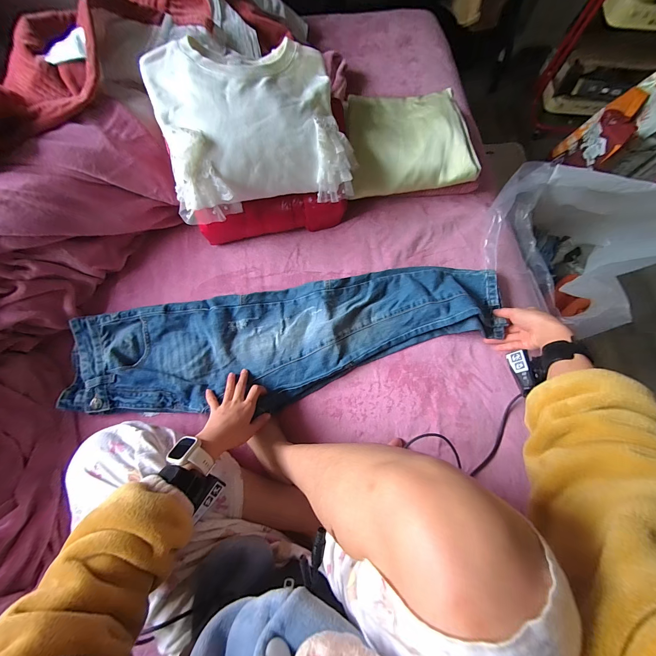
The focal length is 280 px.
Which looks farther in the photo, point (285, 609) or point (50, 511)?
point (50, 511)

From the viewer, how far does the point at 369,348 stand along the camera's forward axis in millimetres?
571

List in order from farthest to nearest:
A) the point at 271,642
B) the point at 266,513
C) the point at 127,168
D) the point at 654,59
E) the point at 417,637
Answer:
the point at 654,59 → the point at 127,168 → the point at 266,513 → the point at 271,642 → the point at 417,637

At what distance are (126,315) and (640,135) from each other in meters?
1.683

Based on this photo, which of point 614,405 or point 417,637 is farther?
point 614,405

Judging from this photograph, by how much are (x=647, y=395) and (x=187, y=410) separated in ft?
2.141

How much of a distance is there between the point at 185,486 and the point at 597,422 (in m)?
0.479

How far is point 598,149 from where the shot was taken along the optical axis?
977 millimetres

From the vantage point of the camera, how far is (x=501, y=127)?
4.822 ft

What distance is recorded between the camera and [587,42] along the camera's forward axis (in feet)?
3.545

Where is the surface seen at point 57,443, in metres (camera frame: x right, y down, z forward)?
(-0.503, 0.215, 0.524)

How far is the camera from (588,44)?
42.74 inches

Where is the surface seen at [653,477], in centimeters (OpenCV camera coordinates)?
(25.9, 11.9, 22.5)

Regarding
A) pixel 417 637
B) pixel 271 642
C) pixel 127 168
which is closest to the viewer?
pixel 417 637

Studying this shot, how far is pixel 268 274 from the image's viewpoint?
0.627 m

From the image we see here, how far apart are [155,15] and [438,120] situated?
60.9cm

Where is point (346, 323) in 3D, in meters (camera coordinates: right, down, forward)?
(0.038, -0.009, 0.579)

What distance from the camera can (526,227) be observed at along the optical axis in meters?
0.679

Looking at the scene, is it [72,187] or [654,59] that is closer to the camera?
[72,187]

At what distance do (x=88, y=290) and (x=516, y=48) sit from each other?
1943 millimetres

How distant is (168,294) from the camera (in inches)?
24.50

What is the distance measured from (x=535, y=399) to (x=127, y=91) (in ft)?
3.062

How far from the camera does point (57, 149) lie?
0.482 metres
